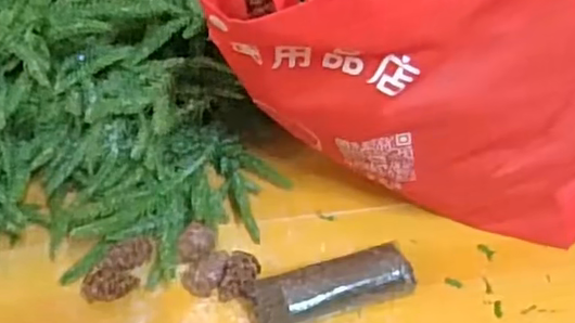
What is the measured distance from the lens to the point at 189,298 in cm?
46.2

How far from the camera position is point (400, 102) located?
1.292 ft

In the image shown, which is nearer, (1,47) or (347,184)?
(1,47)

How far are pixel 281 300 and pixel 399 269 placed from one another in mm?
83

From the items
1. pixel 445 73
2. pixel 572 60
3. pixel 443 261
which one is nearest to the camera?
pixel 445 73

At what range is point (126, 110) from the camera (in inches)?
17.70

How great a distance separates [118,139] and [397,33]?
8.45 inches

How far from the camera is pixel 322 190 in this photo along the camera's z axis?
526mm

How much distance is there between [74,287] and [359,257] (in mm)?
199

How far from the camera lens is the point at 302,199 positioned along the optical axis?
20.37 inches

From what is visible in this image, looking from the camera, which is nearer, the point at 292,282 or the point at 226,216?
the point at 292,282

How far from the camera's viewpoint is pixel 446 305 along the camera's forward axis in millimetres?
462

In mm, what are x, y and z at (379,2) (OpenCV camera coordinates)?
(47, -81, 338)

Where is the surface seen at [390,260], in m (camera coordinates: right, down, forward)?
(0.070, 0.068, 0.450)

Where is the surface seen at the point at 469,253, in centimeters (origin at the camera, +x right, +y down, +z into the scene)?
(13.6, 6.8, 49.1)

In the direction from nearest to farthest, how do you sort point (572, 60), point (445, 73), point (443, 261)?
point (445, 73) → point (572, 60) → point (443, 261)

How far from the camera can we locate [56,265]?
47.7 cm

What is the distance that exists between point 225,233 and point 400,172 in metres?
0.139

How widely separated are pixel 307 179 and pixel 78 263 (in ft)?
0.603

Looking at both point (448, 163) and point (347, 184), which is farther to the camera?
point (347, 184)

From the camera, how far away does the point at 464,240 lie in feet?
1.636

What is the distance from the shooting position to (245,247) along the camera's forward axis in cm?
48.7

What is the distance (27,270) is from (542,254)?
374 millimetres
